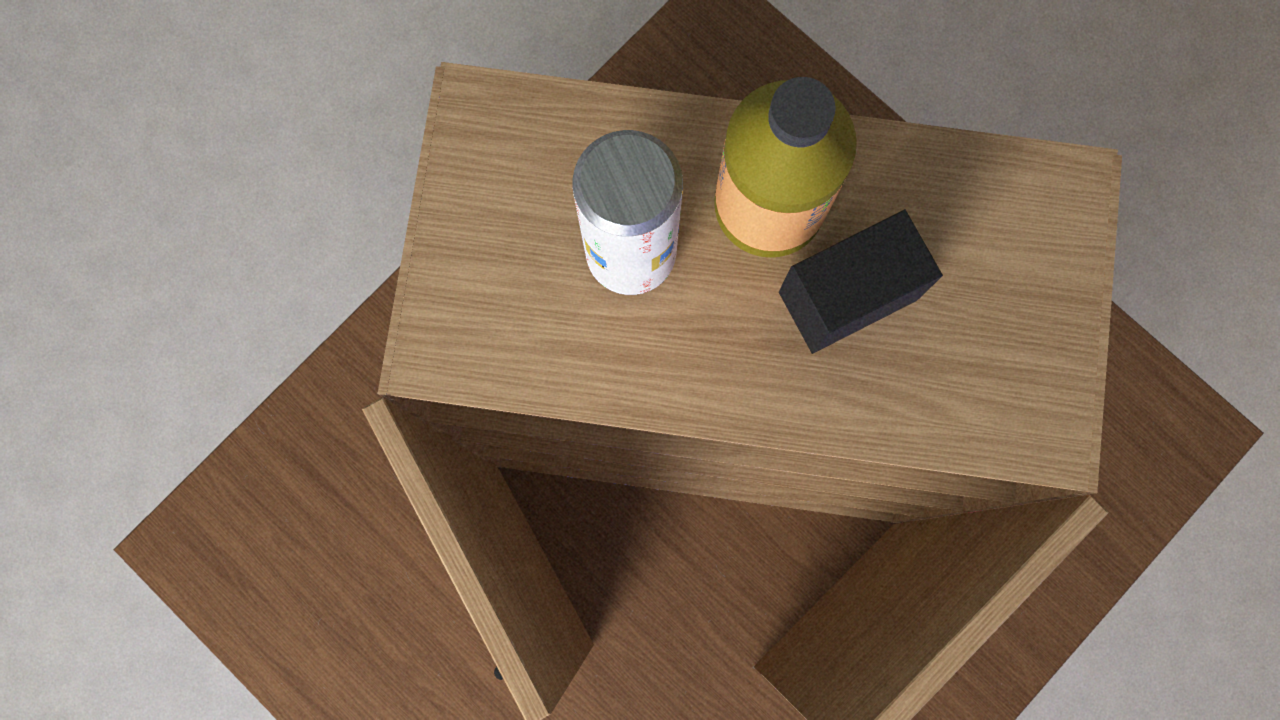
The box @ column 859, row 281 has a width of 4.7 centimetres.
From one end to the other, the box @ column 859, row 281 is roughly 8.4 centimetres.
The z-distance from the camera to the box @ column 859, row 281 is 62.3 centimetres.
